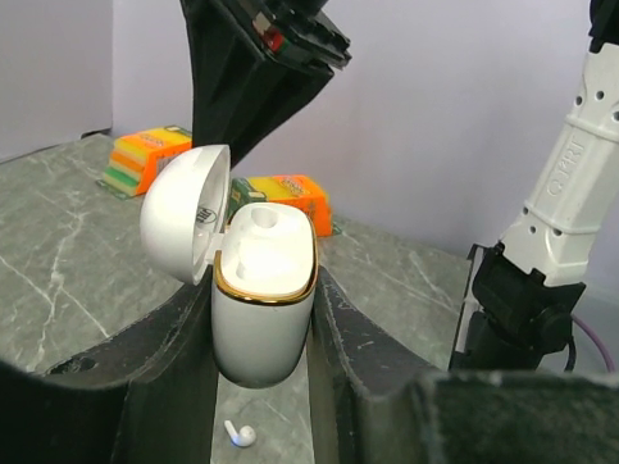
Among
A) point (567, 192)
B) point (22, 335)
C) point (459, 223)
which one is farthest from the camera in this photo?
point (459, 223)

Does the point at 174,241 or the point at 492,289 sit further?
the point at 492,289

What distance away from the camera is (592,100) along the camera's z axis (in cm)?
39.5

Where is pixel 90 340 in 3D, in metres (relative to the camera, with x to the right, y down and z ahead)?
(-0.216, 0.107, 0.486)

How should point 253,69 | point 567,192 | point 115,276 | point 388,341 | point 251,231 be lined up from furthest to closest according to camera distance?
1. point 115,276
2. point 567,192
3. point 253,69
4. point 251,231
5. point 388,341

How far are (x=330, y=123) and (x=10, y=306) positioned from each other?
0.519m

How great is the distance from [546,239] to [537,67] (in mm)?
328

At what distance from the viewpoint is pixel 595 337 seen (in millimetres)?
625

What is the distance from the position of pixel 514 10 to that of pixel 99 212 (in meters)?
0.618

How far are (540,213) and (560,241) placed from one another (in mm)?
29

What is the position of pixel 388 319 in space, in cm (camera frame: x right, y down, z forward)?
(9.4, 10.4, 60.3)

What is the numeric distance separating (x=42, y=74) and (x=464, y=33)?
0.659 m

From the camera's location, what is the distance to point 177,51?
854mm

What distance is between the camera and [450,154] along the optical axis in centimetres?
75.4

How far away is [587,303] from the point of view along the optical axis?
2.322ft

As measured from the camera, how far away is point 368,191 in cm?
82.8

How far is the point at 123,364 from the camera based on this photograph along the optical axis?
78mm

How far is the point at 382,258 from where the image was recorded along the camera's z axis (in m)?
0.722

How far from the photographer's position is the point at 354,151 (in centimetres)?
80.8

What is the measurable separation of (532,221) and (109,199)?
0.564m

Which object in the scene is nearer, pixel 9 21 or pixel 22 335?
pixel 22 335

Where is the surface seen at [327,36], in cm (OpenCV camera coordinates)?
(0.9, -10.4, 26.4)

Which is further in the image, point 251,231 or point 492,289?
point 492,289
